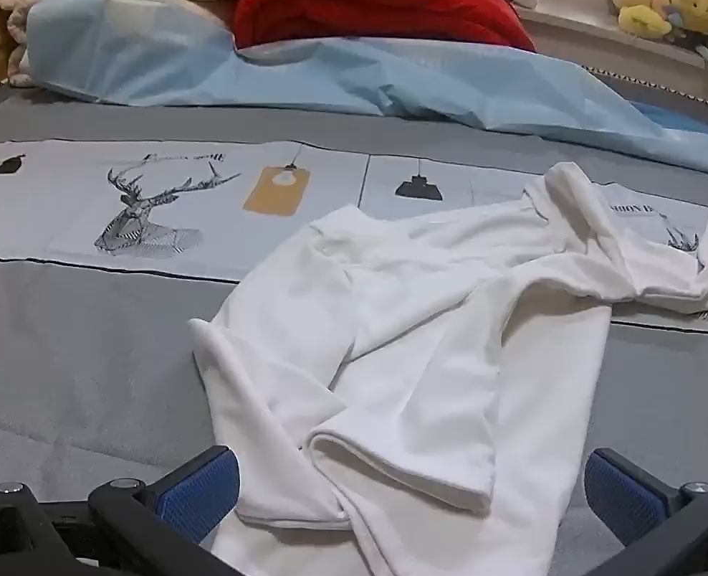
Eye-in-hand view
- the surface at (533,518) depth from viewpoint: 294 millimeters
- direct distance the surface at (533,518)–the surface at (160,16): 959 millimeters
- how much farther the surface at (60,86) is than the surface at (198,370): 491 millimeters
